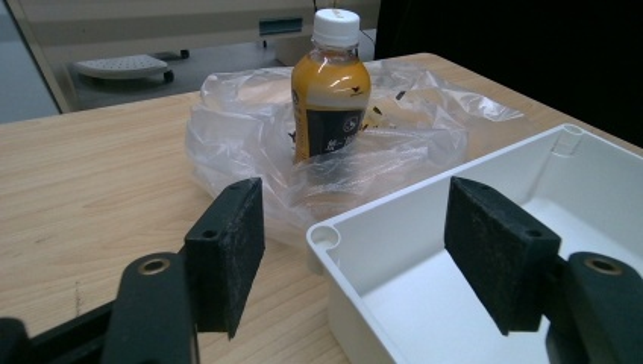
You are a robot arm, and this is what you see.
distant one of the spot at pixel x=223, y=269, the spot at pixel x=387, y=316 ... The spot at pixel x=387, y=316.
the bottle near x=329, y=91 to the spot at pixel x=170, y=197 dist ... 7.3 inches.
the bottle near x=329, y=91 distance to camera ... 8.6 inches.
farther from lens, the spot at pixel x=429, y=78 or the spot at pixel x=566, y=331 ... The spot at pixel x=429, y=78.
